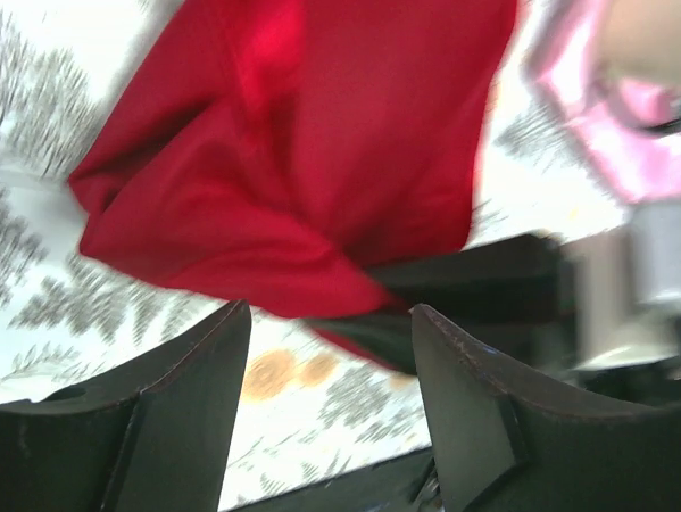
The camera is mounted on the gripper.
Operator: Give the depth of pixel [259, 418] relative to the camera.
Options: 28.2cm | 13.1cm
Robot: 28.2cm
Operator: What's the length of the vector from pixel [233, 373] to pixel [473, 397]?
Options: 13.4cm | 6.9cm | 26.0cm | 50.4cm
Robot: 6.9cm
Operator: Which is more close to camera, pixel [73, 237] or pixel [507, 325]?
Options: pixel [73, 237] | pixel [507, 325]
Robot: pixel [73, 237]
